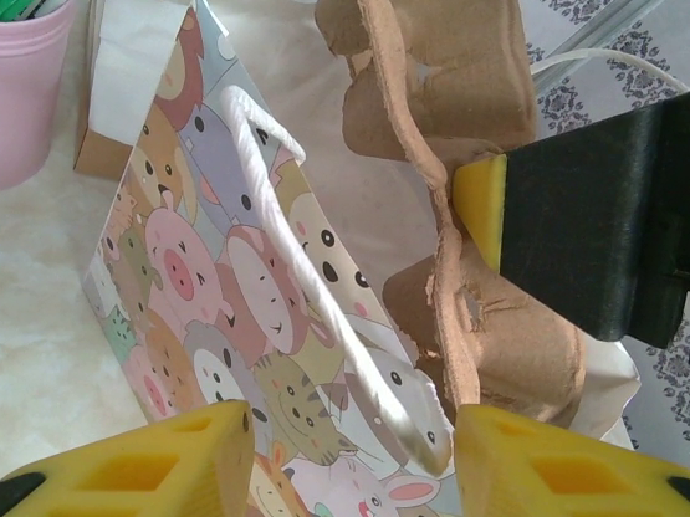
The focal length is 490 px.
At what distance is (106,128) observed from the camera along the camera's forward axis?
36.4 cm

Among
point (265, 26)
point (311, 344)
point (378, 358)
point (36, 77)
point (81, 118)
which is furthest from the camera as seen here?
point (81, 118)

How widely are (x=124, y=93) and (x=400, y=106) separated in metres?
0.33

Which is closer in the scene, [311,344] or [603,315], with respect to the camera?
[603,315]

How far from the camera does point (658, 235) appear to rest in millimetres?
115

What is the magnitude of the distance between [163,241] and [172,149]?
52mm

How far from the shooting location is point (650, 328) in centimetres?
12.2

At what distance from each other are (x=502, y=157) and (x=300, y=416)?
12.6 centimetres

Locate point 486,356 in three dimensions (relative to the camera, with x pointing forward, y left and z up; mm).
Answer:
(172, -50, -34)

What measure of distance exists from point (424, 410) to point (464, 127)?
0.412 ft

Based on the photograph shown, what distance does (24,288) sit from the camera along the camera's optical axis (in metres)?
0.34

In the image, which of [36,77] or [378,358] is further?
[36,77]

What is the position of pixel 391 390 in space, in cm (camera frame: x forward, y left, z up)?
(14.8, -1.4, -4.0)

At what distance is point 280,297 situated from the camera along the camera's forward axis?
0.574ft

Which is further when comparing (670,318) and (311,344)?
(311,344)

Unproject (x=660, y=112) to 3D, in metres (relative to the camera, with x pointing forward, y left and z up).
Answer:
(0.107, -0.071, 0.033)

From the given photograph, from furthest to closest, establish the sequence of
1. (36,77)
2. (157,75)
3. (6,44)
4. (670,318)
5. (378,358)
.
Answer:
(157,75) → (36,77) → (6,44) → (378,358) → (670,318)

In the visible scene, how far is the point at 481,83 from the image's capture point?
0.669ft

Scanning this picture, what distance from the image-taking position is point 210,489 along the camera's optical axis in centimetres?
7.0

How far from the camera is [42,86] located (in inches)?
11.90

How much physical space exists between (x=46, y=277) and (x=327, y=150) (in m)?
0.25

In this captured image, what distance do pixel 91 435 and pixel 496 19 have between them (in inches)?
13.36

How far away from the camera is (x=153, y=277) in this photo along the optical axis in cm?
25.9
